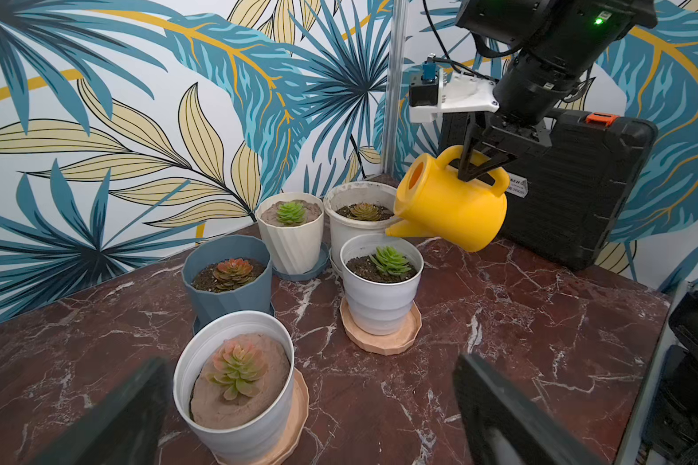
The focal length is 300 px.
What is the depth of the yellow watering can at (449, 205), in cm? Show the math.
Actual size ~ 12.0 cm
Opposite edges: (443, 238), (461, 145)
Size in the image = sqrt((461 - 443)**2 + (238 - 145)**2) = 95 px
Depth = focal length * actual size / size in the image = 300 * 12.0 / 95 = 37.9 cm
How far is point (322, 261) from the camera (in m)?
0.636
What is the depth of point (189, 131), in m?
0.657
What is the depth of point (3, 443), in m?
0.372
